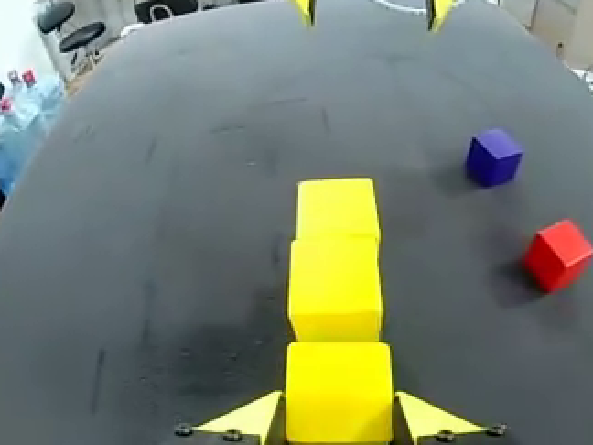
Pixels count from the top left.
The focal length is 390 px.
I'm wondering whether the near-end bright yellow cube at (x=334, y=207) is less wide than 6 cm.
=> Yes
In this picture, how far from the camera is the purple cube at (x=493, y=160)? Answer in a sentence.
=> The purple cube at (x=493, y=160) is at a depth of 25.7 cm.
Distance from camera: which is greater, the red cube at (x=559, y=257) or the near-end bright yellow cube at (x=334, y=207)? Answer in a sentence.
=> In this photo, of the red cube at (x=559, y=257) and the near-end bright yellow cube at (x=334, y=207), the more distant one is the red cube.
